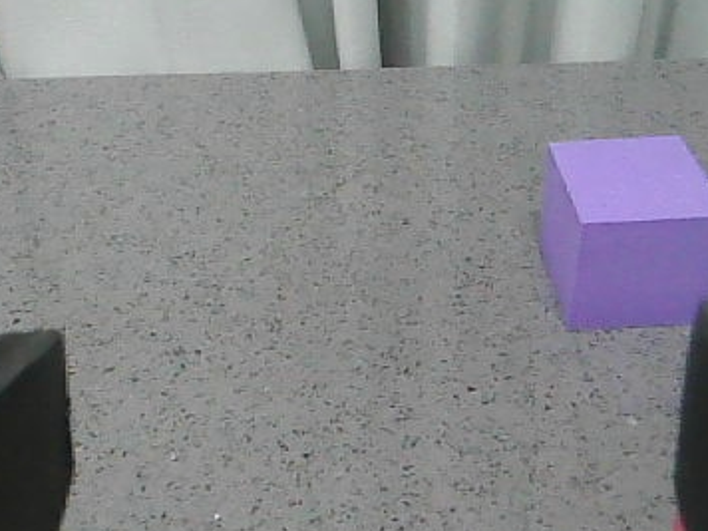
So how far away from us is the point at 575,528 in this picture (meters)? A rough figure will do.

Roughly 0.36 m.

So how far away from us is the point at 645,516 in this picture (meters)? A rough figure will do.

Roughly 0.36 m.

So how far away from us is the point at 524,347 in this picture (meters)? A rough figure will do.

Roughly 0.42 m.

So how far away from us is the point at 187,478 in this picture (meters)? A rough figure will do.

Roughly 0.38 m.

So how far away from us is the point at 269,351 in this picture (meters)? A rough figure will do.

Roughly 0.43 m.

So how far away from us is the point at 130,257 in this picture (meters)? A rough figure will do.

Roughly 0.48 m.

